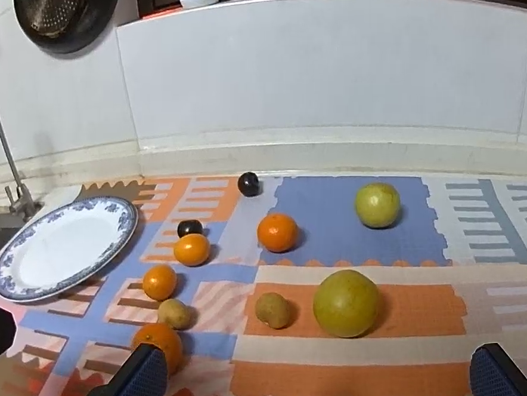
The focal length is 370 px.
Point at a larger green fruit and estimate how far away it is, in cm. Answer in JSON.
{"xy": [348, 298], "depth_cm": 25.5}
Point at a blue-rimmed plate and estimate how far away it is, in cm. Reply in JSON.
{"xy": [60, 249], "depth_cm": 38.4}
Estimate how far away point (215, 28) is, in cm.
41.7
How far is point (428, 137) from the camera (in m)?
0.484
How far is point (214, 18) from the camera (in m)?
0.409
